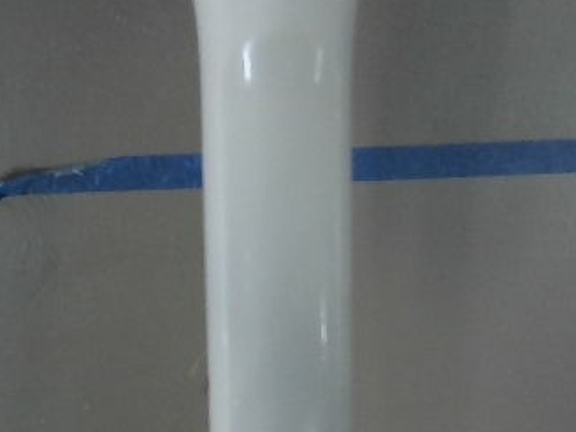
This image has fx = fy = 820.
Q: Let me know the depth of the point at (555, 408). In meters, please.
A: The point at (555, 408) sits about 0.269 meters away.
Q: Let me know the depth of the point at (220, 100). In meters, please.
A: The point at (220, 100) sits about 0.124 meters away.
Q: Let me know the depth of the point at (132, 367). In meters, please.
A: The point at (132, 367) sits about 0.236 meters away.
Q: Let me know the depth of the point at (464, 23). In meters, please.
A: The point at (464, 23) sits about 0.206 meters away.
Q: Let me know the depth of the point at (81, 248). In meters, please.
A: The point at (81, 248) sits about 0.216 meters away.
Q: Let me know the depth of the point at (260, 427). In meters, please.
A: The point at (260, 427) sits about 0.127 meters away.
